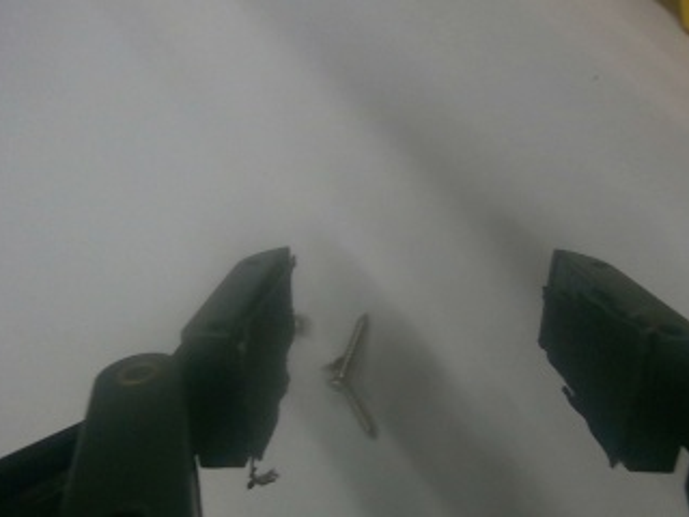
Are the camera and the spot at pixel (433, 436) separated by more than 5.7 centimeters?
Yes
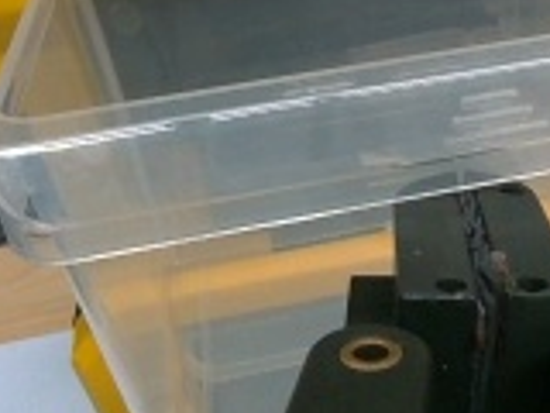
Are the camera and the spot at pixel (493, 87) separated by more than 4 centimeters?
Yes
